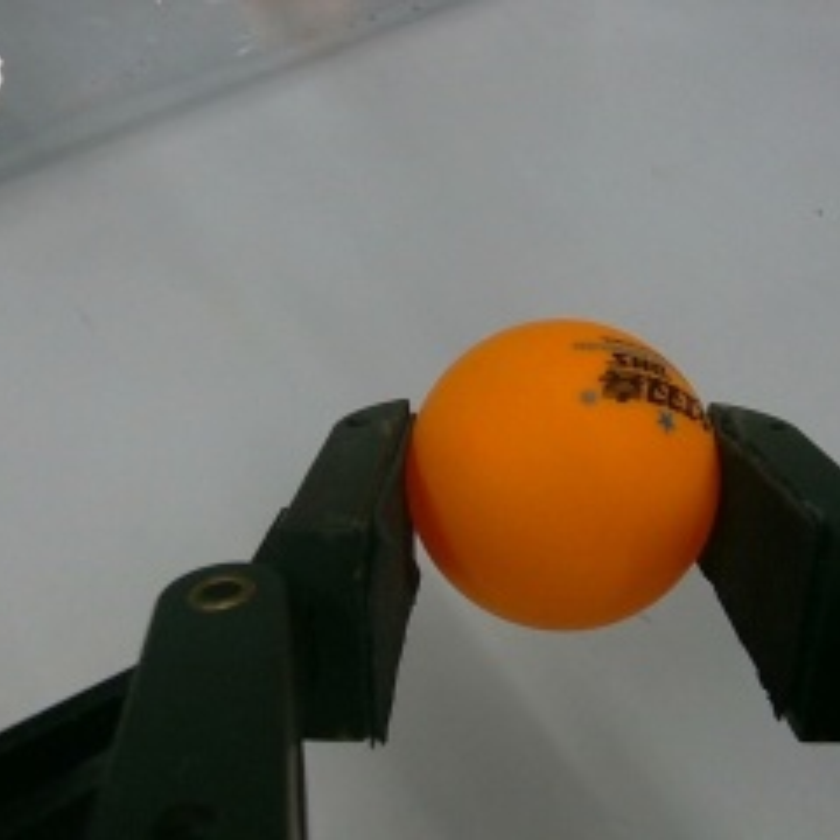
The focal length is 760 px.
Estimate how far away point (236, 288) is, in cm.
19.0
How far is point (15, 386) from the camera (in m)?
0.172
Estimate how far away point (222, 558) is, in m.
0.160
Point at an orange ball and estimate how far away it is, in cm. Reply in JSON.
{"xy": [561, 463], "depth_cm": 7.9}
